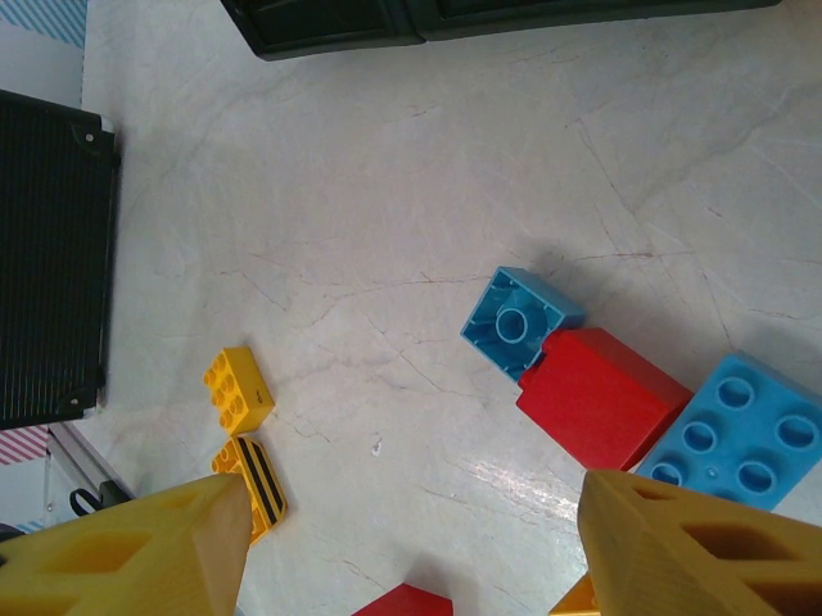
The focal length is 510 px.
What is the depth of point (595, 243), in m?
0.185
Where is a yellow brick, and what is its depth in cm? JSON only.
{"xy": [240, 397], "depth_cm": 31.1}
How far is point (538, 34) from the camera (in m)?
0.199
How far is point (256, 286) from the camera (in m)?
0.333
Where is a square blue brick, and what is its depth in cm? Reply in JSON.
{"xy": [743, 442], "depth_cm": 13.9}
